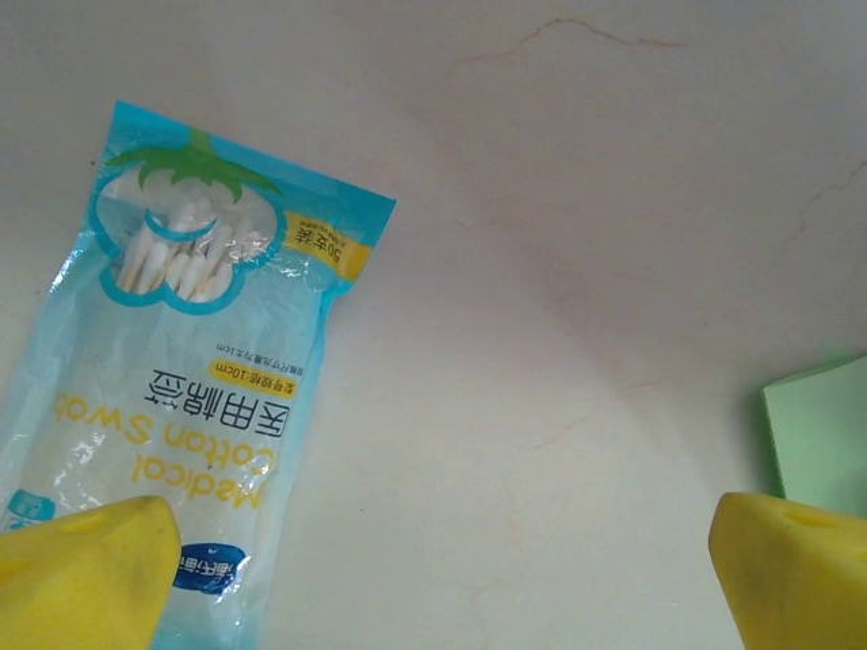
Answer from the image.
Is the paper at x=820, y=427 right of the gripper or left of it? To center on the paper at x=820, y=427, the arm must translate right.
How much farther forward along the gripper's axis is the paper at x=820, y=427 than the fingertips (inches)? Along the tool axis, the paper at x=820, y=427 sits beyond the tool tip by 5.3 inches.
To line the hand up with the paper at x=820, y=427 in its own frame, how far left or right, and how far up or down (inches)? The sideways and vertical offset from the gripper's axis to the paper at x=820, y=427 is 7.0 inches right and 3.1 inches down.
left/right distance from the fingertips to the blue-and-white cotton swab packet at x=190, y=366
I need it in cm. The lateral move that lines the hand up with the blue-and-white cotton swab packet at x=190, y=366 is 7.4 centimetres left.
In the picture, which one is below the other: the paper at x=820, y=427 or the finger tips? In the picture, the finger tips are below the paper at x=820, y=427.
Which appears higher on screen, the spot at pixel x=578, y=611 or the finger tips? In the image, the finger tips appear higher than the spot at pixel x=578, y=611.
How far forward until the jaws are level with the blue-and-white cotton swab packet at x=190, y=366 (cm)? In the pointing direction, the distance still to close between the jaws and the blue-and-white cotton swab packet at x=190, y=366 is 6.6 centimetres.
